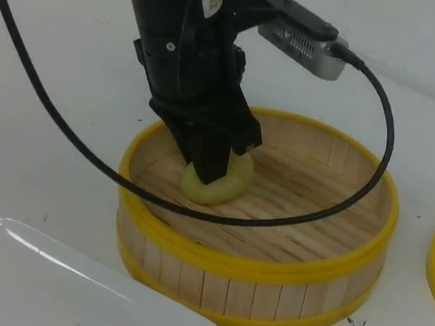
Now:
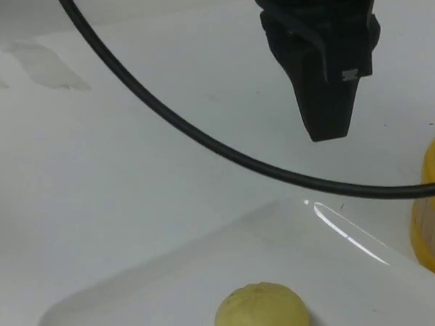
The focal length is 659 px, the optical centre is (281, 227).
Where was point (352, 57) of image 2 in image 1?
moved
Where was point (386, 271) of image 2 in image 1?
[89, 282]
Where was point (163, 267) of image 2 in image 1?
out of view
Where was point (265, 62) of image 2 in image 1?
out of view
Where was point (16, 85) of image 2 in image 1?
out of view
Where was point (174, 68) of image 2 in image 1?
out of view
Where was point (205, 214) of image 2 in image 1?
out of view
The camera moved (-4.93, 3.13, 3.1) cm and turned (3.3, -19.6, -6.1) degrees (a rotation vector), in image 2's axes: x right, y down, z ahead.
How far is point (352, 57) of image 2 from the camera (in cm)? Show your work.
Match in image 1: it moved, so can't triangulate
Depth: about 29.3 cm
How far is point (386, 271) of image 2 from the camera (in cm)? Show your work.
Match in image 1: (89, 282)
Lens distortion: small
Corrected for the turn = (89, 282) rotated by (-3.3, 19.6, 6.1) degrees = (312, 310)
Parallax in x = 312 - 386 = -74 px
Pixels from centre = 312 - 281 = 31 px
Depth = (focal length * move right - pixels from centre * move ahead) / parallax = (659 * (-4.93) - 31 * 3.1) / (-74) = (-3248.87 - 96.1) / (-74) = -3344.97 / (-74) = 45.2 cm
